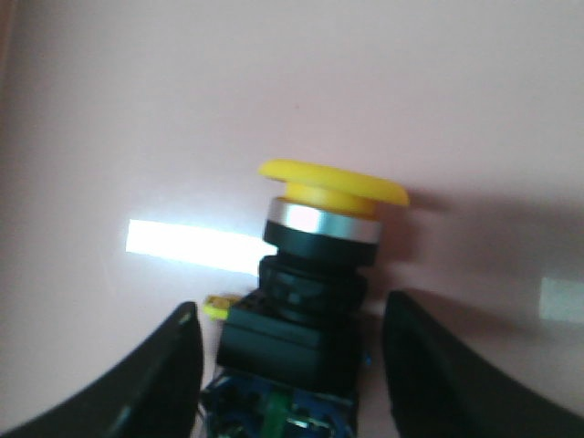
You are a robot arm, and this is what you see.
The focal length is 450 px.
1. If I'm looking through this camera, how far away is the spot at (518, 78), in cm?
13.6 cm or so.
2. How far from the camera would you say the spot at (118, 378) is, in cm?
Looks like 7.8 cm.
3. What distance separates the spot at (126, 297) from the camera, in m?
About 0.146 m from the camera.
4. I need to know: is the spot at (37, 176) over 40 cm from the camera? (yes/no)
no
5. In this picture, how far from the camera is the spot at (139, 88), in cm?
15.3 cm from the camera.
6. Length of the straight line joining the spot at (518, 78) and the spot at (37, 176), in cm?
Roughly 15.8 cm in a straight line.
